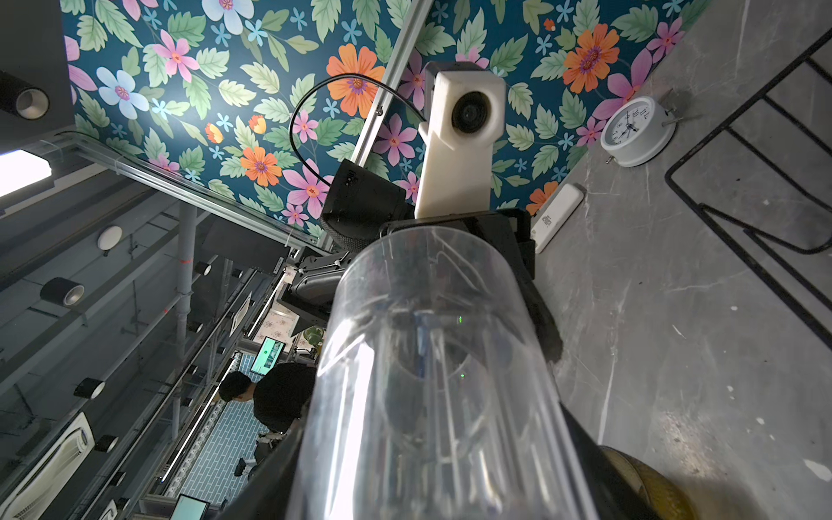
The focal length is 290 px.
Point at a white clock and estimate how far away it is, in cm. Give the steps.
Pixel: (639, 128)
Endpoints: (617, 110), (659, 152)
Size in the image = sqrt((659 - 617)**2 + (152 - 110)**2) = 59 px
True size ~ 9.2 cm
Distance from the camera = focal length * true size / size in the image = 290 * 9.2 / 59 = 45.2 cm
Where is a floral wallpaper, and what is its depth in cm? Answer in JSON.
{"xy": [192, 76], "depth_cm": 57.5}
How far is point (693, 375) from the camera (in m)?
0.29
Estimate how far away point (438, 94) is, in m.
0.15
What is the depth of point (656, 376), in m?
0.32
